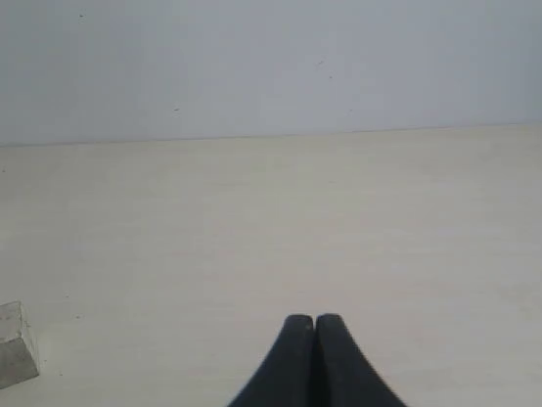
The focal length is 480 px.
[request] Specify the displacement of the fingertips to the smallest pale raw wood cube at (18, 347), resolved along the gripper's left-right, up-down and forward-back axes. Tell me briefly.
[reply] The smallest pale raw wood cube at (18, 347) is 0.190m to the left, 0.121m down and 0.170m forward.
